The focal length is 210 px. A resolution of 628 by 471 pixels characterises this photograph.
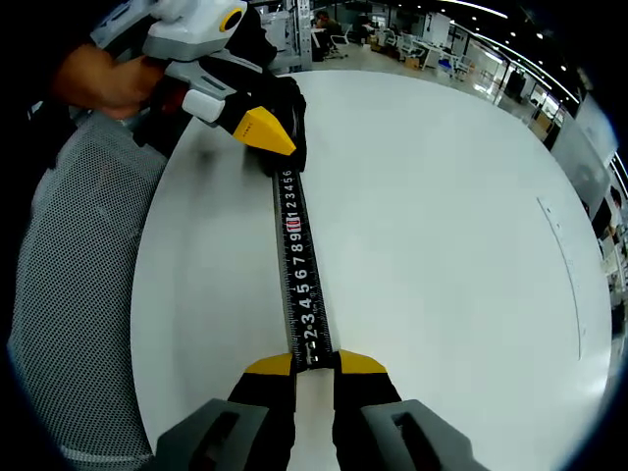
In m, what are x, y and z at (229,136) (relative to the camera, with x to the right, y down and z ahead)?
(-0.122, -0.157, 0.241)

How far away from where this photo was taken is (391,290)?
0.467 feet

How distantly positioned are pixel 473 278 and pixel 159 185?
365 millimetres

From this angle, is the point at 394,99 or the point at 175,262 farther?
the point at 394,99

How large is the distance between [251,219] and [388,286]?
12.5 cm

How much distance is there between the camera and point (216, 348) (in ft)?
0.419

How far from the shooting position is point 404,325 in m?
0.132

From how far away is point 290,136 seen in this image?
0.163m

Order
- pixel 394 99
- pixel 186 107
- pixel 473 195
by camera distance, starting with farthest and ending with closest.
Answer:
1. pixel 394 99
2. pixel 473 195
3. pixel 186 107

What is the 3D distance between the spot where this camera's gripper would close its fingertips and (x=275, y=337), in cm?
3.3

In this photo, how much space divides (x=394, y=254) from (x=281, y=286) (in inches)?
3.53

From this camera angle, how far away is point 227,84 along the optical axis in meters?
0.132

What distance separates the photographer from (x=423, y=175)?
0.619 feet

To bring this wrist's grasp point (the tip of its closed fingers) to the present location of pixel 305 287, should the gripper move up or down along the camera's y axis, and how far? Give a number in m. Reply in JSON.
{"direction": "up", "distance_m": 0.039}

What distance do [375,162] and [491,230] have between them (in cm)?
14.5

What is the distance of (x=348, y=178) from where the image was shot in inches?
7.37

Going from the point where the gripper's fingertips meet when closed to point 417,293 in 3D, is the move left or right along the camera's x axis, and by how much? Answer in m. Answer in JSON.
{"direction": "right", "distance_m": 0.071}

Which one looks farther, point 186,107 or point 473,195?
point 473,195

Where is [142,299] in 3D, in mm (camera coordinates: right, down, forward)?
(-166, 48, 142)

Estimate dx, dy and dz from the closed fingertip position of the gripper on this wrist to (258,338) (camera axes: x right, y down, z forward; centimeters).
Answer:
(-4.5, 0.0, 0.6)

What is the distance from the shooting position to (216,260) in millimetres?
158

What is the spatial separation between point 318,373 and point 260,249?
0.335 feet

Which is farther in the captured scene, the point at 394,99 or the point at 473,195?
the point at 394,99

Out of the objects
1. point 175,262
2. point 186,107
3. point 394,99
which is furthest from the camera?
point 394,99

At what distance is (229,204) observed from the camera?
18.2cm

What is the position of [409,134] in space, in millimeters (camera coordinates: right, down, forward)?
(119, -146, 217)

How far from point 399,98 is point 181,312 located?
423 mm
